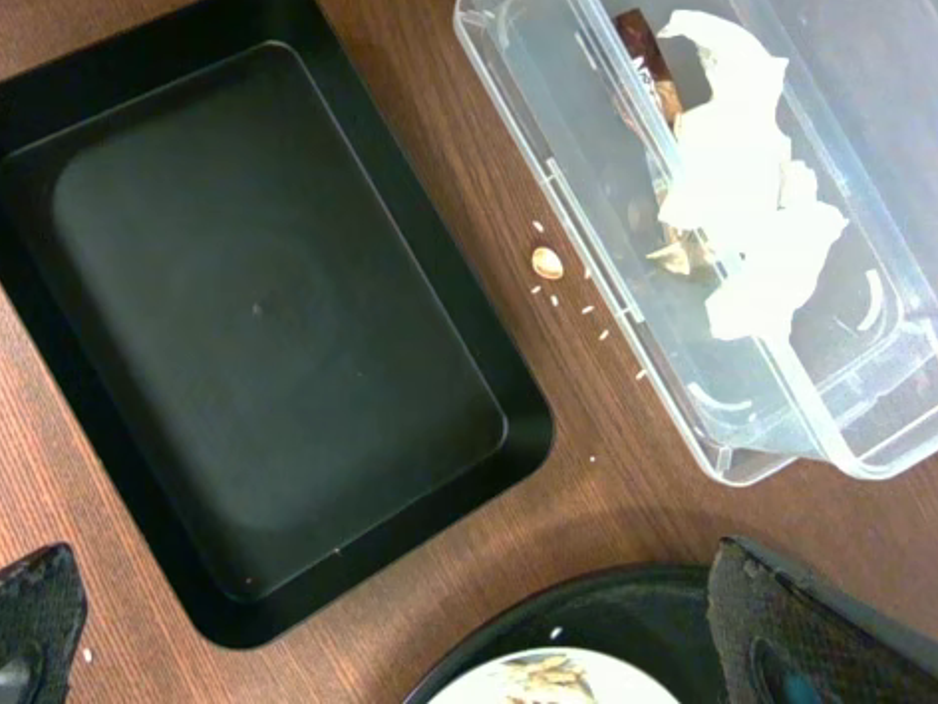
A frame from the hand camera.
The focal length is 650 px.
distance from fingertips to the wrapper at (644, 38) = 36.5 cm.
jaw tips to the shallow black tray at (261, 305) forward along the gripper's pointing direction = 23.5 cm.
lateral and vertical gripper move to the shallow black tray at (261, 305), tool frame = 7.1 cm left; 5.4 cm down.
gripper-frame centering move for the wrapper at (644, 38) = 13.7 cm right; 6.9 cm up.
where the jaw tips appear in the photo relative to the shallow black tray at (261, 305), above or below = Below.
